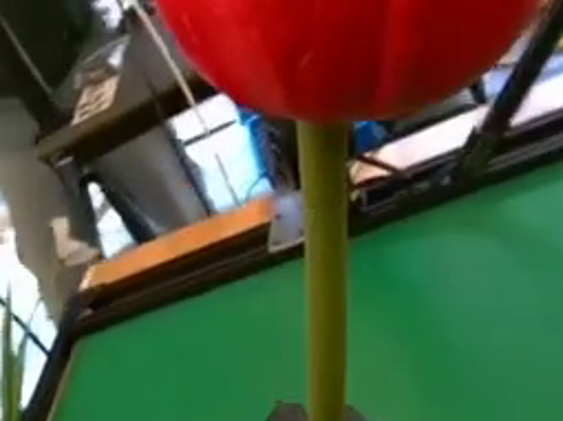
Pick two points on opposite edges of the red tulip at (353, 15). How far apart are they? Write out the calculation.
Actual size: about 3.5 cm
Edges: (162, 15), (530, 15)
Size in the image = 530 - 162 = 368 px
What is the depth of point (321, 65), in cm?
6.5
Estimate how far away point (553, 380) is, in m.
0.530
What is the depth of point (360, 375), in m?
0.629
